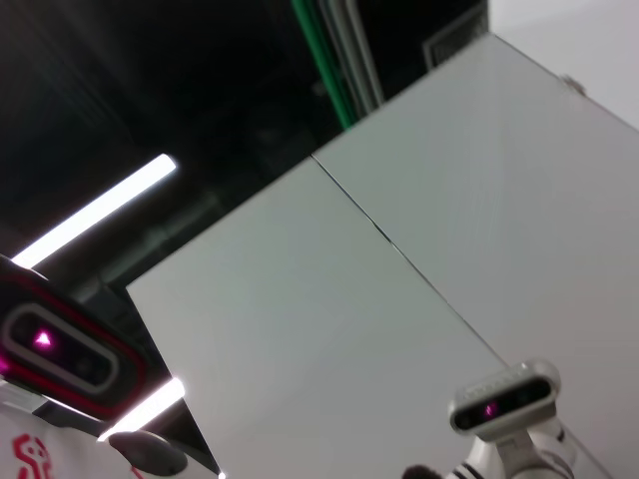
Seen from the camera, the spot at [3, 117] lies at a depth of 233.0 cm.
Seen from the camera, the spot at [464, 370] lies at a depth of 79.8 cm.
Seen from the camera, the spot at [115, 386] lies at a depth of 36.9 cm.
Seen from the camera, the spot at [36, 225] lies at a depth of 278.3 cm.
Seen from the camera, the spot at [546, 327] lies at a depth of 80.0 cm.
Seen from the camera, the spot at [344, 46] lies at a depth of 212.6 cm.
